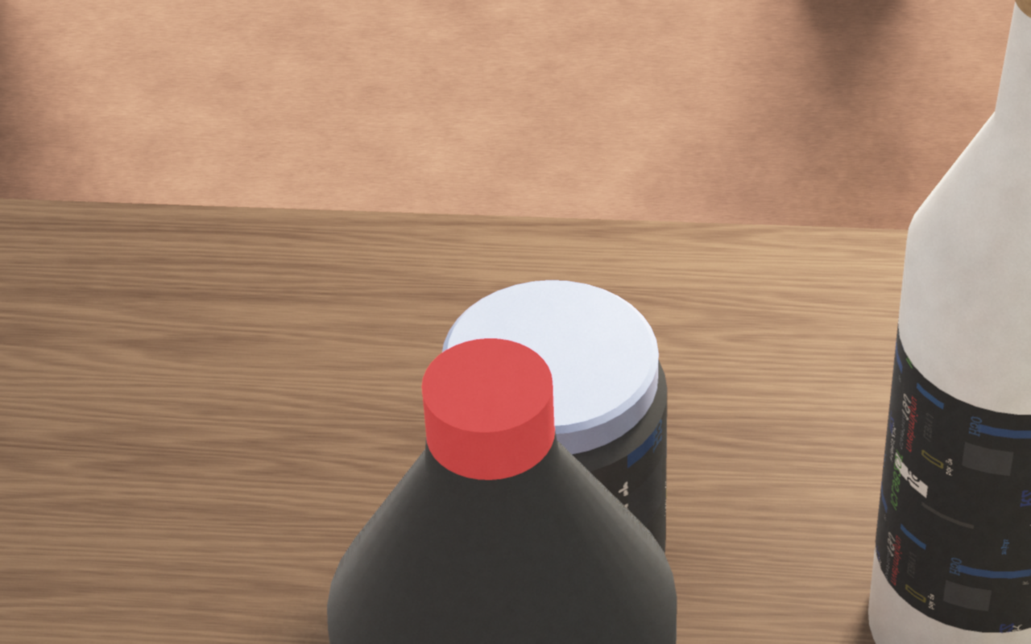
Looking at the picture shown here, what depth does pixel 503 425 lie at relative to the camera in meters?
0.54

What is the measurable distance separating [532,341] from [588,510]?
27.5 cm

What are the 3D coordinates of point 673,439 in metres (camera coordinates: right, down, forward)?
(0.063, 0.047, 0.953)

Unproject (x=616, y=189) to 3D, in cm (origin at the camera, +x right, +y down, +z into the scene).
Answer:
(9.7, -12.7, 228.9)

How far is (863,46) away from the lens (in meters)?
2.43

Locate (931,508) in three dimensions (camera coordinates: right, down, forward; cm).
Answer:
(13.9, 6.2, 79.8)

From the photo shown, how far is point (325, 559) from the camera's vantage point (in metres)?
0.92

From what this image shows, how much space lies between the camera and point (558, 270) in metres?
1.03

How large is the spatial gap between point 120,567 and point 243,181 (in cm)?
142.5

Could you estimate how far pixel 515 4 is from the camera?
2505 mm

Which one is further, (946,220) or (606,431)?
(606,431)

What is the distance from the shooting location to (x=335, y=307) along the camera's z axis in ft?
3.33

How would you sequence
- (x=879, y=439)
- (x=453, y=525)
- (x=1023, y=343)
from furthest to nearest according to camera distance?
(x=879, y=439) > (x=1023, y=343) > (x=453, y=525)

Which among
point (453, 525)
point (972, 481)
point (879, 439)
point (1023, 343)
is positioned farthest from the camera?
point (879, 439)

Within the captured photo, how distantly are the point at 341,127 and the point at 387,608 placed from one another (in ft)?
5.98

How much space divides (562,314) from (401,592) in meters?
0.29

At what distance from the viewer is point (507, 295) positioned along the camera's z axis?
0.86 m

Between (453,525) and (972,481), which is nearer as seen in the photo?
(453,525)

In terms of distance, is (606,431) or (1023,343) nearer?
(1023,343)

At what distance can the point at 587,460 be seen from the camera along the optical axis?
822 millimetres

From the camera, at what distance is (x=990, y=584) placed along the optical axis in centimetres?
81.0

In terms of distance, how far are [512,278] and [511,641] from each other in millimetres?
472

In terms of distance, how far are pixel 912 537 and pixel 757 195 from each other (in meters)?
1.48
